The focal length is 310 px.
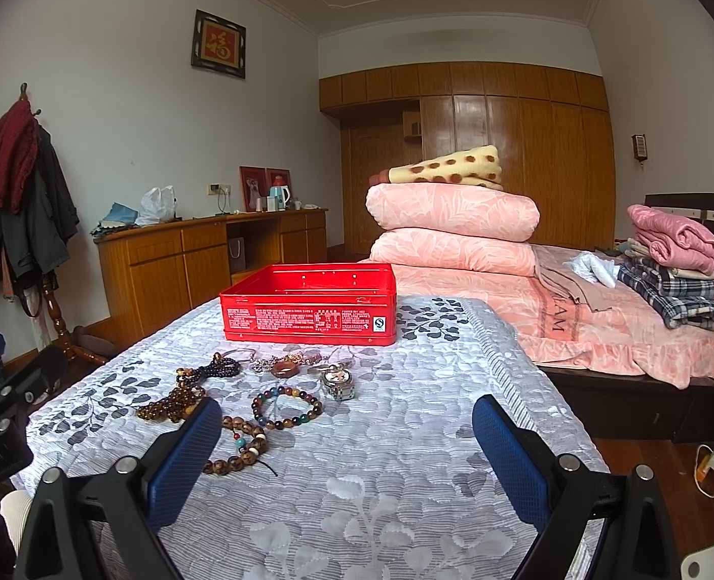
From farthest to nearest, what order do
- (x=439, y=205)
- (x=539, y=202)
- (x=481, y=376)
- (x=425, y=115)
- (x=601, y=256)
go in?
1. (x=425, y=115)
2. (x=539, y=202)
3. (x=601, y=256)
4. (x=439, y=205)
5. (x=481, y=376)

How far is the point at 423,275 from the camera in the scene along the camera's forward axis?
3.431 ft

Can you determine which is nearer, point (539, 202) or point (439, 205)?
point (439, 205)

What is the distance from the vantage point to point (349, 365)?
0.354m

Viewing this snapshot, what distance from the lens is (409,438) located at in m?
0.230

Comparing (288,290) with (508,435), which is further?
(288,290)

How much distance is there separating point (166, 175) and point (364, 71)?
9.432ft

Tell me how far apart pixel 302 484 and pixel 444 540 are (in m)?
0.103

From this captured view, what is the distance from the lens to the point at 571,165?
265.9 cm

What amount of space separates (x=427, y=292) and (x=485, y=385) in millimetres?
651

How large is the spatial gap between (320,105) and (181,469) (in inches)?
176.31

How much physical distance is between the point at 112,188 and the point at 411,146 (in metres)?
3.354

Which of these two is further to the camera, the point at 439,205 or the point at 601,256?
the point at 601,256

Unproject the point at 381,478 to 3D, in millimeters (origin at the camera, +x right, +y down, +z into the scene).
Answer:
(18, 130, 187)

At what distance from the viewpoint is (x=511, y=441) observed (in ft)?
0.245

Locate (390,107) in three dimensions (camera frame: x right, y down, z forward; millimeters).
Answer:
(450, -2396, 3564)

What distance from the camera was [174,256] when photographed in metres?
1.613

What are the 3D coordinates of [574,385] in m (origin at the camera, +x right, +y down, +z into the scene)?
(0.654, 0.272, 0.732)

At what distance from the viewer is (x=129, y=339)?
4.985 ft

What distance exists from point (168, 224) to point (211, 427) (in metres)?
1.835

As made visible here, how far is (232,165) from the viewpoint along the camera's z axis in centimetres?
253.5

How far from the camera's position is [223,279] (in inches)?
78.73

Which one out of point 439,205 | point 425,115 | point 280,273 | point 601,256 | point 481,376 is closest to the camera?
point 481,376
